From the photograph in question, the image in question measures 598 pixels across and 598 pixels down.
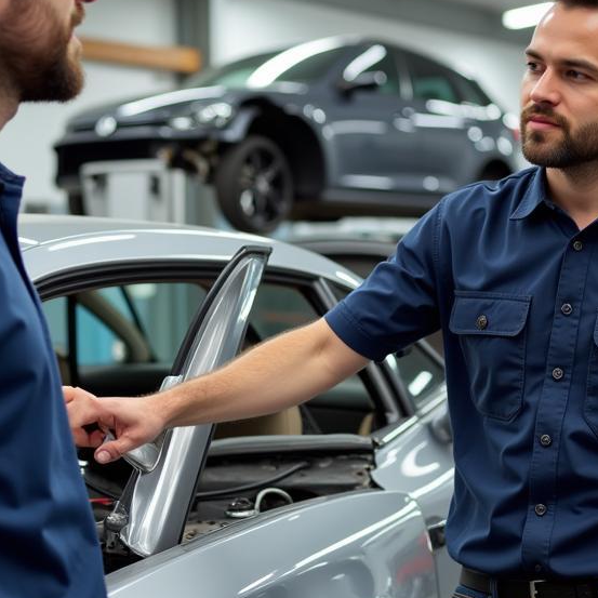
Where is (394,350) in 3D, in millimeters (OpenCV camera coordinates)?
(168, 92, 2365)

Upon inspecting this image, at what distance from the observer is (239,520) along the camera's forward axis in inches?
97.3

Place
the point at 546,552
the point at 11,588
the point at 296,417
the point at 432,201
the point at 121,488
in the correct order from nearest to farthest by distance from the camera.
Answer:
the point at 11,588 < the point at 546,552 < the point at 121,488 < the point at 296,417 < the point at 432,201

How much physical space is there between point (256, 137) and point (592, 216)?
6792 millimetres

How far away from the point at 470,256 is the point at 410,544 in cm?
77

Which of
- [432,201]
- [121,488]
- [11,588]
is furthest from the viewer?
[432,201]

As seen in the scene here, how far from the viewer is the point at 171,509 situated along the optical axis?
7.34ft

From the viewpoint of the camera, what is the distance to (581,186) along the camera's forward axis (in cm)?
217

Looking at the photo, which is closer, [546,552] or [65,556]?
[65,556]

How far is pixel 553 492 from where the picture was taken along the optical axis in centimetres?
205

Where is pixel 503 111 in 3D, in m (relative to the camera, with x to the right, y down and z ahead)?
(1.72, -1.57, 11.31)

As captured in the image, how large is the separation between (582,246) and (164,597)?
2.84 ft

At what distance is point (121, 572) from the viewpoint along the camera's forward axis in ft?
6.96

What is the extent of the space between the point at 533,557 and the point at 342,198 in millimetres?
7380

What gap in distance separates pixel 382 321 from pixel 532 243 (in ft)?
0.98

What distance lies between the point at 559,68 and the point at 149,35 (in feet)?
43.6

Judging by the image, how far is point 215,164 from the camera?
8664 millimetres

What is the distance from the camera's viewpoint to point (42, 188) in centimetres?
1407

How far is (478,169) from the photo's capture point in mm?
10734

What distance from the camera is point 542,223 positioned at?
219 cm

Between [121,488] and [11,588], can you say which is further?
[121,488]

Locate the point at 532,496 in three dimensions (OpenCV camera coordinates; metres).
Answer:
(0.36, 0.31, 2.06)

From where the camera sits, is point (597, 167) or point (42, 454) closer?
point (42, 454)
